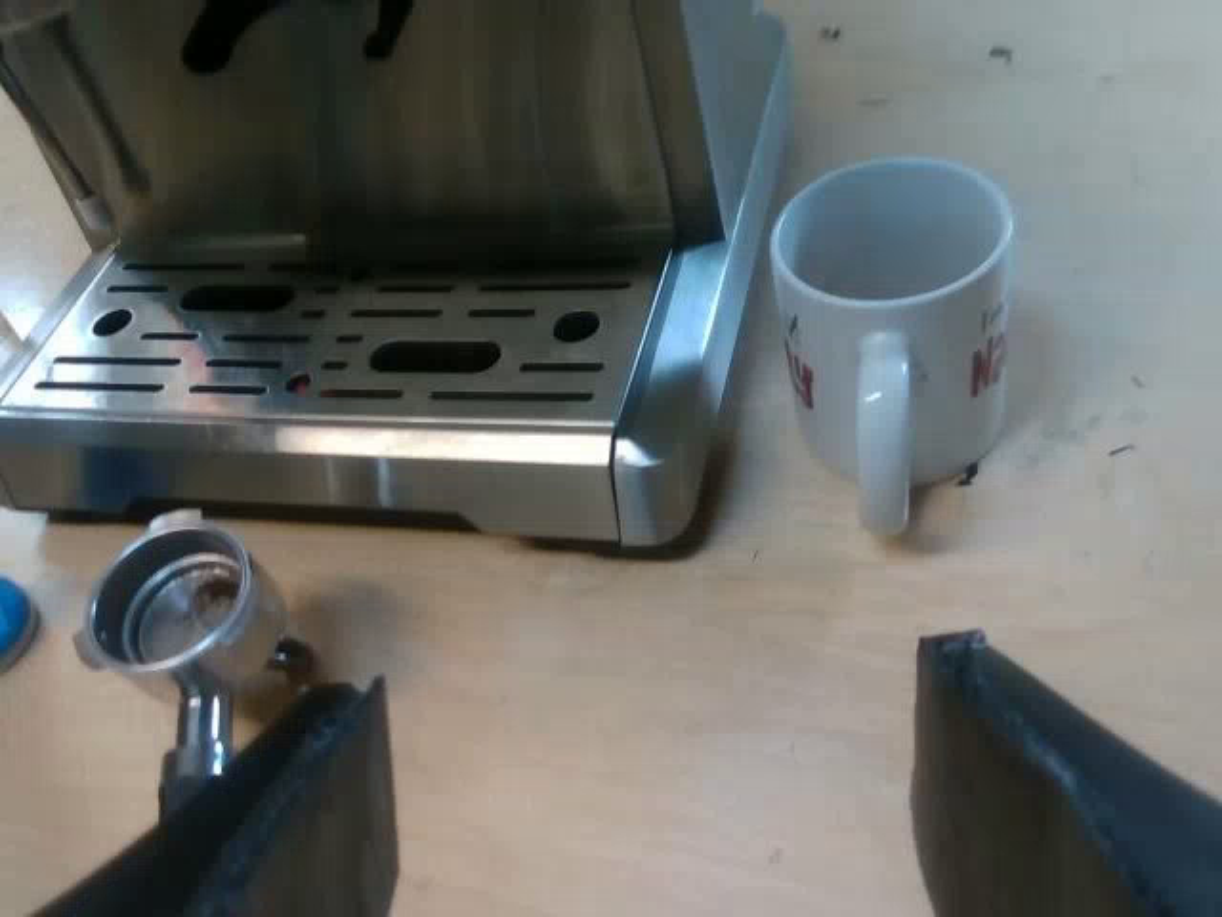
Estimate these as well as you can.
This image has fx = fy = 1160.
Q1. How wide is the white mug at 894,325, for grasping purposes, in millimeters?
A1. 78 mm

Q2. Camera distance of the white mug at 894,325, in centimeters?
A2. 38.3 cm

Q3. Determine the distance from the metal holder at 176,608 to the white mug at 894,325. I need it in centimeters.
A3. 26.8 cm

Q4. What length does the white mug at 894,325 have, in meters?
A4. 0.139 m

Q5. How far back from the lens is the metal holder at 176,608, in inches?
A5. 16.4 in

